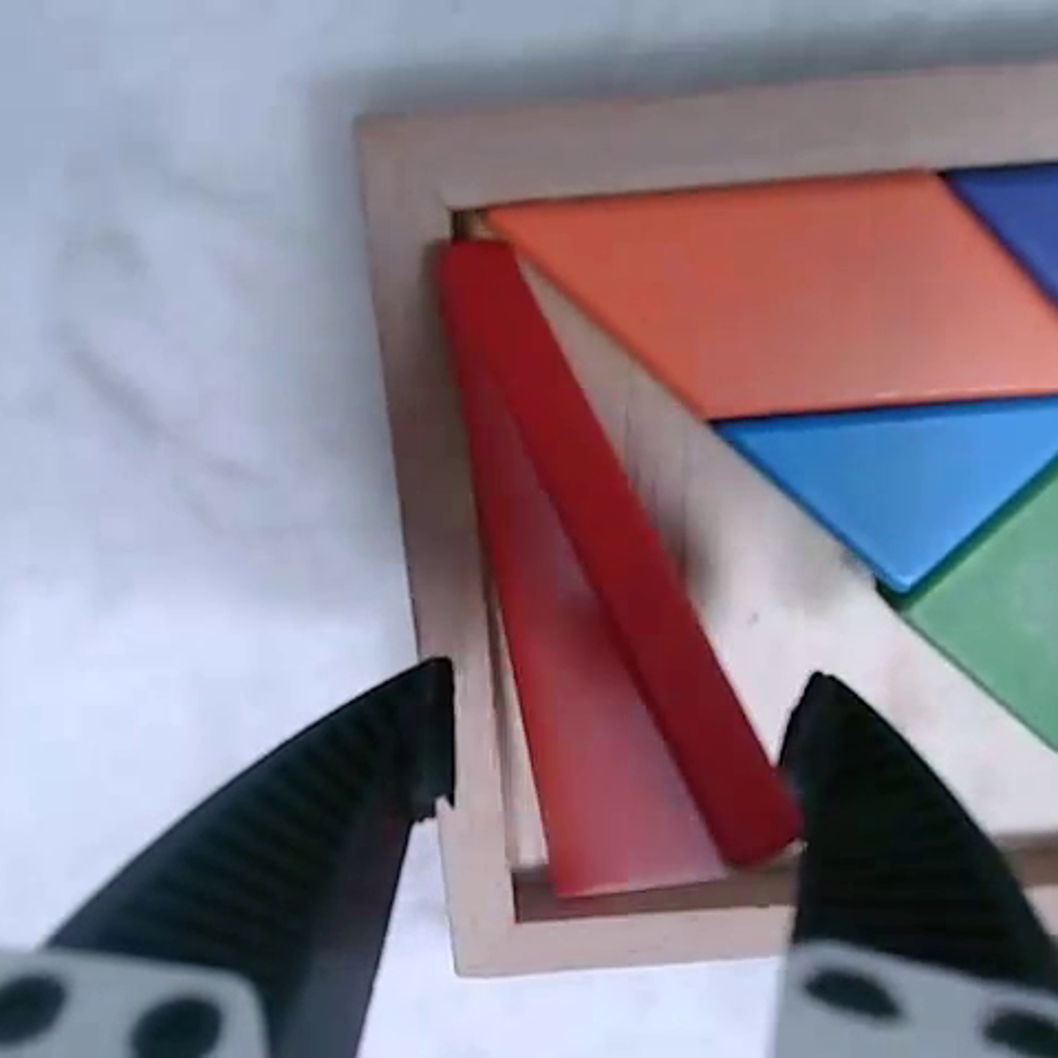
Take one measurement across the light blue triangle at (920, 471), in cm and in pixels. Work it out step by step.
Real size ≈ 2.2 cm
Edges: (915, 406), (928, 571)
Size in pixels = √((928 − 915)² + (571 − 406)²) = 166 px
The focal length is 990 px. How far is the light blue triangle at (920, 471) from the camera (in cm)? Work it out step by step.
Depth = focal length × real size ÷ size in pixels = 990 × 2.2 ÷ 166 = 13.1 cm
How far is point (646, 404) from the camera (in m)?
0.127
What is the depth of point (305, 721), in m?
0.144
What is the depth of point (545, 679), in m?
0.118
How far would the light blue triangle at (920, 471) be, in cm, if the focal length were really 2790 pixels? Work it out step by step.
Depth = focal length × real size ÷ size in pixels = 2790 × 2.2 ÷ 166 = 37.0 cm
